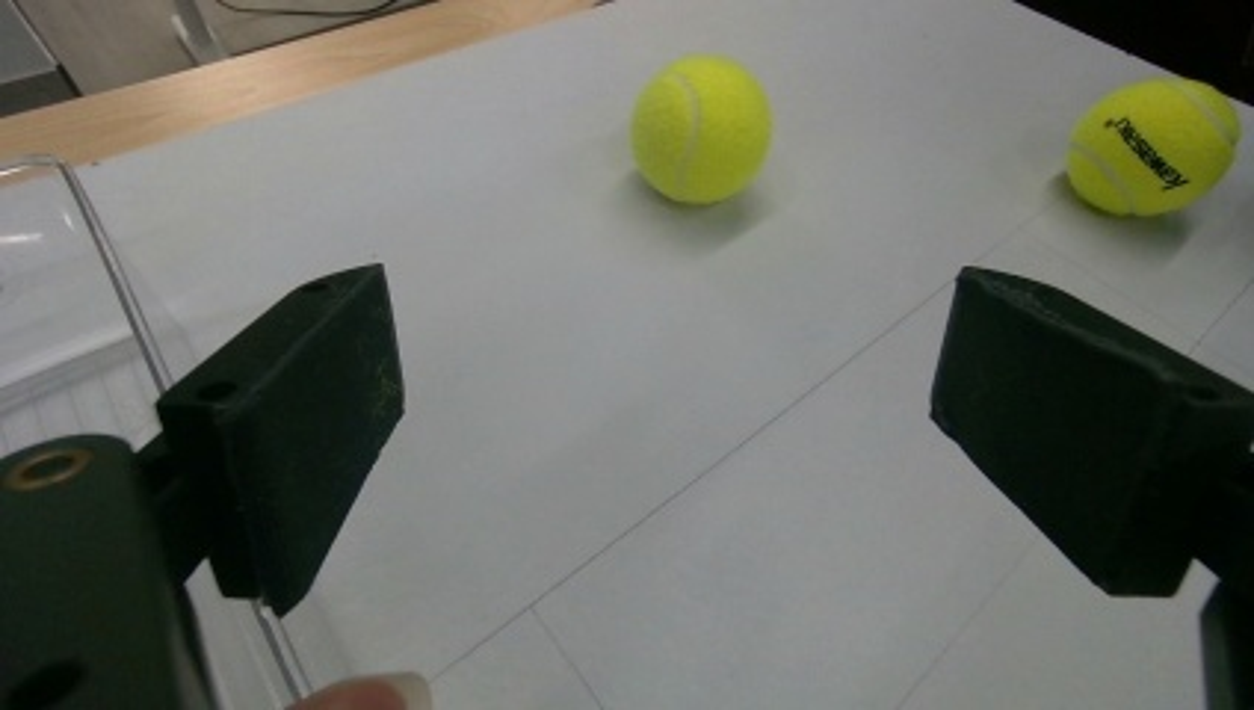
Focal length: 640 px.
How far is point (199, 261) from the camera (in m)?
0.268
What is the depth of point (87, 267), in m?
0.262
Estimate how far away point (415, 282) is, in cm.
27.2
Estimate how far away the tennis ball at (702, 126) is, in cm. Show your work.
Physical size ~ 6.2 cm
Endpoints: (702, 57), (702, 202)
Size in pixels = 202 - 57 = 145 px
Distance from the camera = focal length * physical size / size in pixels = 640 * 6.2 / 145 = 27.4 cm
